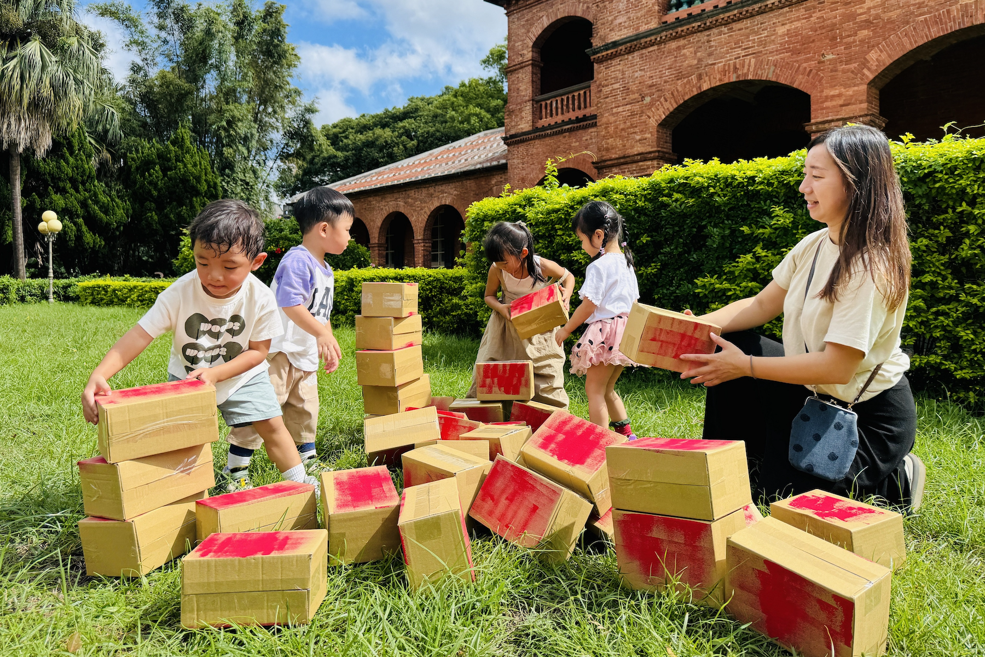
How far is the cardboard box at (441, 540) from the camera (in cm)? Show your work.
Edge pixels: (450, 477), (470, 581)
True span ≈ 34.1 cm
Span in the image = √((470 − 450)² + (581 − 477)²) = 106 px
Focal length ≈ 570 px
Distance = focal length × true span ÷ span in the image = 570 × 34.1 ÷ 106 = 183.4 cm
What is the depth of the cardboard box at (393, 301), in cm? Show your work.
Edge pixels: (361, 299), (418, 300)
True span ≈ 34.3 cm
Span in the image = √((418 − 361)² + (300 − 299)²) = 57 px
Distance = focal length × true span ÷ span in the image = 570 × 34.3 ÷ 57 = 343.0 cm
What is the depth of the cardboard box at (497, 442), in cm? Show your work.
Edge pixels: (459, 435), (531, 435)
True span ≈ 34.9 cm
Span in the image = 531 − 459 = 72 px
Distance = focal length × true span ÷ span in the image = 570 × 34.9 ÷ 72 = 276.3 cm
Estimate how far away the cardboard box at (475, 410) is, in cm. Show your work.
Edge pixels: (448, 408), (507, 415)
True span ≈ 36.3 cm
Span in the image = √((507 − 448)² + (415 − 408)²) = 59 px
Distance = focal length × true span ÷ span in the image = 570 × 36.3 ÷ 59 = 350.7 cm
